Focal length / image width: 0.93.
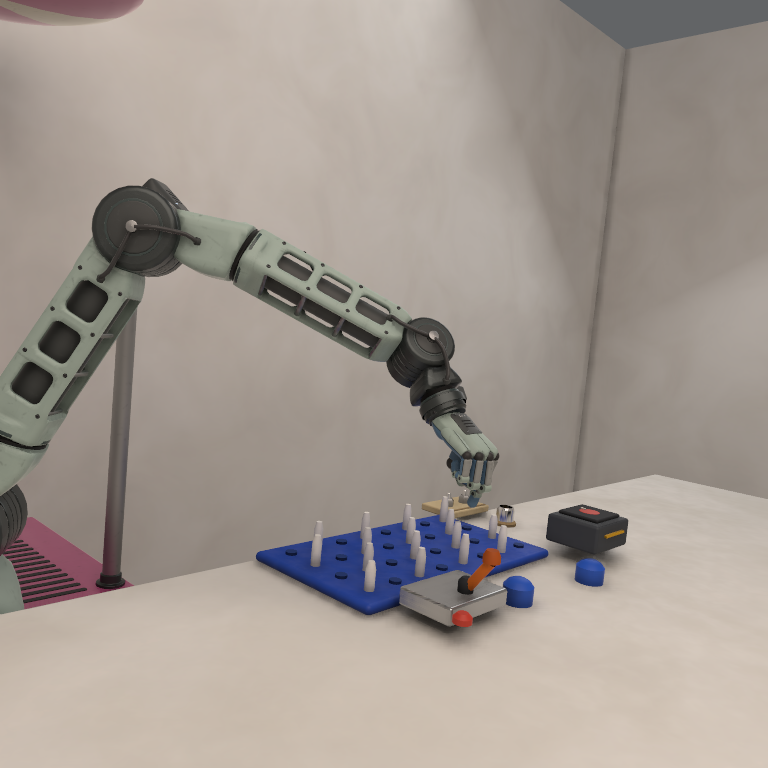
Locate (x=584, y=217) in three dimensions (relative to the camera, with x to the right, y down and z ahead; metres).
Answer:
(0.981, -0.815, 3.532)

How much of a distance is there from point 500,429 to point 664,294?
106.4cm

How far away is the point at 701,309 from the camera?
335.0 cm

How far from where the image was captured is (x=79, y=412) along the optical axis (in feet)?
6.10

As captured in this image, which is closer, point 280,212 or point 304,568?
point 304,568

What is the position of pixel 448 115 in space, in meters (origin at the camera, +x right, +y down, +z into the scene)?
(0.244, -1.014, 2.726)

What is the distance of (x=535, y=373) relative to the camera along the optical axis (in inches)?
133.74

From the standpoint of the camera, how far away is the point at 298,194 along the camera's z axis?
89.42 inches

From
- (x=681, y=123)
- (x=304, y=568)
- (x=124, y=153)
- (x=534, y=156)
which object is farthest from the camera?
(x=681, y=123)

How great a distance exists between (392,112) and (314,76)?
35.9cm

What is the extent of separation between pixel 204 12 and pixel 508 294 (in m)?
1.70

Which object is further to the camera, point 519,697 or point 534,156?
point 534,156

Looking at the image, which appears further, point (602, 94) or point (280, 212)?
point (602, 94)

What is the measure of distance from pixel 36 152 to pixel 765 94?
2.97m

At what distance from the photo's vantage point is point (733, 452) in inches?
128.03

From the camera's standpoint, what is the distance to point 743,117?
126.89 inches

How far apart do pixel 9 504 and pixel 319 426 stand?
149.7cm

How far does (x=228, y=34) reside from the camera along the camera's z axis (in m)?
2.02

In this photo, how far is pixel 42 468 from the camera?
71.32 inches

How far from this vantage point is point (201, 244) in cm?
95.8

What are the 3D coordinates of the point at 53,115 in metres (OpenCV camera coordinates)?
(-0.789, -0.641, 1.722)

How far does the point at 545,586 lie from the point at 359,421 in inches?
55.78

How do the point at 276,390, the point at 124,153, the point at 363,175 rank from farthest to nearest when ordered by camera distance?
the point at 363,175 > the point at 276,390 > the point at 124,153
